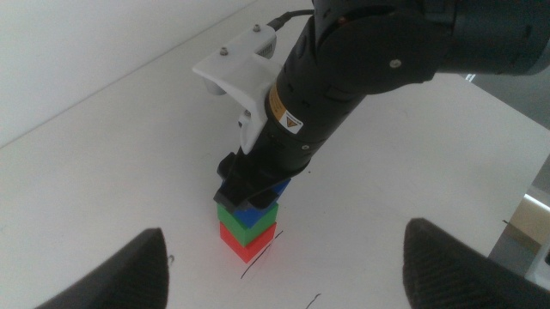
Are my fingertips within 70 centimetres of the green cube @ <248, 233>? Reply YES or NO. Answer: YES.
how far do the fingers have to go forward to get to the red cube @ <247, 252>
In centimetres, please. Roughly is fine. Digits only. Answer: 30
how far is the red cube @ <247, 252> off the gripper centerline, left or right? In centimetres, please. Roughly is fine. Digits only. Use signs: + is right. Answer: -4
